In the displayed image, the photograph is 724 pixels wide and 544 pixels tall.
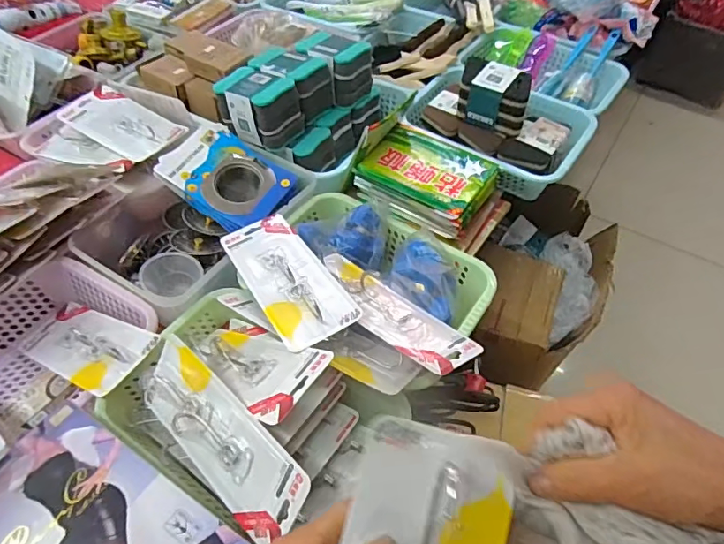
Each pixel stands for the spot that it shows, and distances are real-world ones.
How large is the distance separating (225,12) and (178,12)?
10.5cm

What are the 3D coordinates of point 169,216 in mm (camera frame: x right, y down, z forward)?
(-310, -89, 801)

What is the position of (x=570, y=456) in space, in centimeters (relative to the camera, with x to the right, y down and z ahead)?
(11.5, 10.1, 27.3)

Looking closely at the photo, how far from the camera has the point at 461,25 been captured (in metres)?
1.112

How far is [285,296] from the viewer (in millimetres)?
572

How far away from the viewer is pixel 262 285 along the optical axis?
0.597 metres

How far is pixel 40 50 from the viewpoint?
880 millimetres

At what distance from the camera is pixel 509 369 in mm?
869

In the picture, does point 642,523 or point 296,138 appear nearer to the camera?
point 642,523

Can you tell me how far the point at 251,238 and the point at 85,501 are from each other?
34.9cm

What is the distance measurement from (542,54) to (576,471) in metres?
1.032

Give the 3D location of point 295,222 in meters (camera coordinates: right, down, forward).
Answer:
(-0.099, -0.074, 0.739)

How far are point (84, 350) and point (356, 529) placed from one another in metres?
0.482

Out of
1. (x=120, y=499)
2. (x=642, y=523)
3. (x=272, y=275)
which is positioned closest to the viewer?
(x=642, y=523)

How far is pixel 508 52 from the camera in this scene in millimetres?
1138

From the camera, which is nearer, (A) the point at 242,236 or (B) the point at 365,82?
(A) the point at 242,236

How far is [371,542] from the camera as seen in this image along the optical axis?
0.892 feet

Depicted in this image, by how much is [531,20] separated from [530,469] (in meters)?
1.164

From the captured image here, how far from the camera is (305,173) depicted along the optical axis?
2.589 feet

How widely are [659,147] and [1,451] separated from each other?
2175 mm

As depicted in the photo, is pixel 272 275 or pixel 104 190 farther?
pixel 104 190

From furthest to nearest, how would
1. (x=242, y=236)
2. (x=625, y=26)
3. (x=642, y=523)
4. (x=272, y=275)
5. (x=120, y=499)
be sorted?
1. (x=625, y=26)
2. (x=242, y=236)
3. (x=272, y=275)
4. (x=120, y=499)
5. (x=642, y=523)

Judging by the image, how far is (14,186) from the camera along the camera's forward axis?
69.8cm
